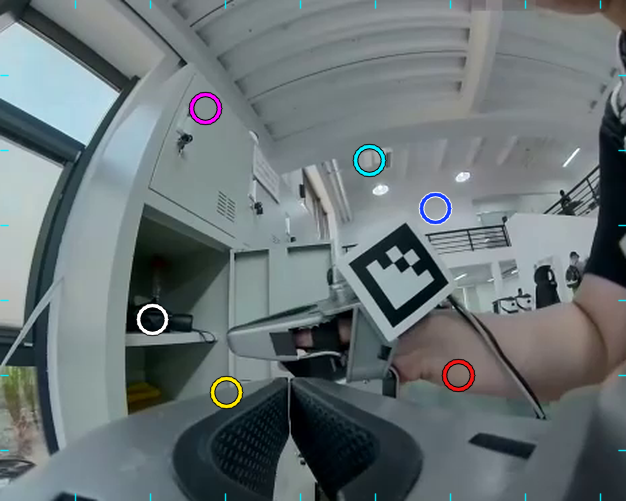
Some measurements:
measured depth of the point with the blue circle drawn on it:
5.833 metres
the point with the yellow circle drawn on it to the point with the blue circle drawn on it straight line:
6.998 metres
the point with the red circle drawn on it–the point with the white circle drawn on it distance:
0.498 metres
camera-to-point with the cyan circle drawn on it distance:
5.230 metres
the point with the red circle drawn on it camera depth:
0.137 metres
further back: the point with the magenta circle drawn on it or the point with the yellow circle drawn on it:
The point with the magenta circle drawn on it
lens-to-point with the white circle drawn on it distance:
0.328 metres
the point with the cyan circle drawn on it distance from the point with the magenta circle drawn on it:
5.463 metres
